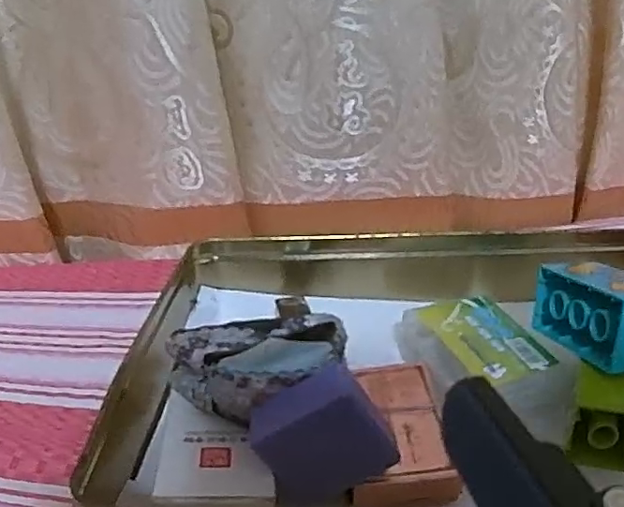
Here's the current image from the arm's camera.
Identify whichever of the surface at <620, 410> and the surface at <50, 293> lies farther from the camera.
The surface at <50, 293>
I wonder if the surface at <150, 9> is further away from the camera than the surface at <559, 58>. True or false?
False
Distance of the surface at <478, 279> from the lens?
32.9 cm
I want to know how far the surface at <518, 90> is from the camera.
40.0 cm
